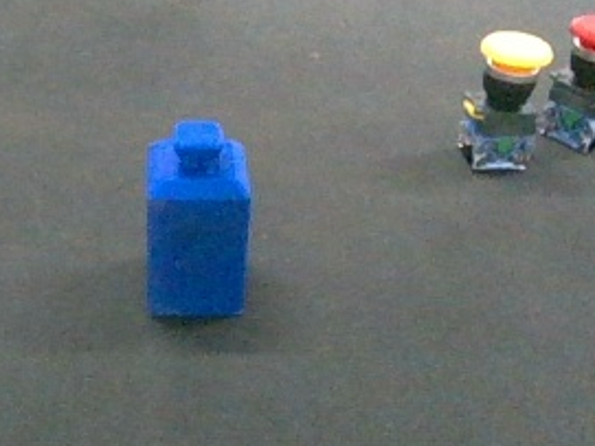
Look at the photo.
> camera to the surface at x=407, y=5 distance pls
Its depth is about 0.778 m.
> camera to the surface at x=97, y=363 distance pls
Its depth is about 0.391 m.
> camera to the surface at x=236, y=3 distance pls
Its depth is about 0.748 m.
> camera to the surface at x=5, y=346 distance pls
Its depth is about 0.393 m.
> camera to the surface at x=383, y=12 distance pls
Its depth is about 0.758 m.
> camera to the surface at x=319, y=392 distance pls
Its depth is about 0.392 m.
